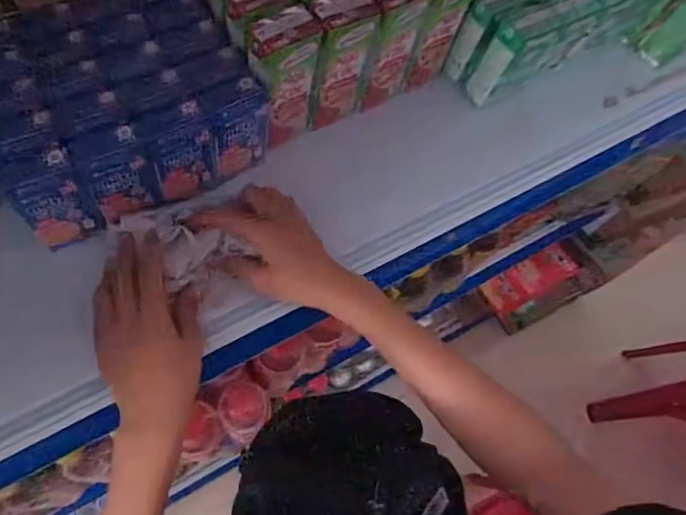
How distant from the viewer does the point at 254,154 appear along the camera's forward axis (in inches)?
16.62

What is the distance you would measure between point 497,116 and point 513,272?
0.55 meters

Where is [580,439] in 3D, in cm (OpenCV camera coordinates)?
(65.6, 51.6, 149.3)

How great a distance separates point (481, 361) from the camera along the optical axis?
60.74 inches

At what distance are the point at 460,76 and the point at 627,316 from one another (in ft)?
3.21

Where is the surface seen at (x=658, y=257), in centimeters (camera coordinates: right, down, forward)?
(62.2, -0.1, 108.0)

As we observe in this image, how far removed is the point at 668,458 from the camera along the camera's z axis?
141.1 centimetres

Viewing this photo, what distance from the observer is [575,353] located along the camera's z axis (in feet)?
4.68

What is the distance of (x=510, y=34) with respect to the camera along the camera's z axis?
0.45 m

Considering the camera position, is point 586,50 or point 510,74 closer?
point 510,74

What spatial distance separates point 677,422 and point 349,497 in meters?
1.33

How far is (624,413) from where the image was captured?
143.8 cm

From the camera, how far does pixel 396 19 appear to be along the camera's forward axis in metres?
0.41

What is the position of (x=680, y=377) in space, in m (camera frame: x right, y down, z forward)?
(0.801, 0.290, 1.315)

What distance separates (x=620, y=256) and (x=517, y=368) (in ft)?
1.71

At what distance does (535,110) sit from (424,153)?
12.2 centimetres

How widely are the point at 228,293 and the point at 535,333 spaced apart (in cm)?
123.9

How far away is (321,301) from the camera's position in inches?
14.96

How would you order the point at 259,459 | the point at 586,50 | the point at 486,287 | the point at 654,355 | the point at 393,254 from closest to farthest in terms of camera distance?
the point at 259,459 < the point at 393,254 < the point at 586,50 < the point at 486,287 < the point at 654,355

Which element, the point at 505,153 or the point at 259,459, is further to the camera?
the point at 505,153

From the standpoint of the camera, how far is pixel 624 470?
1467 millimetres

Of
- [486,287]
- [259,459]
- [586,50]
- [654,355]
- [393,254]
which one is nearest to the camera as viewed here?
[259,459]

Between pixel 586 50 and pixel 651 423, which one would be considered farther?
pixel 651 423
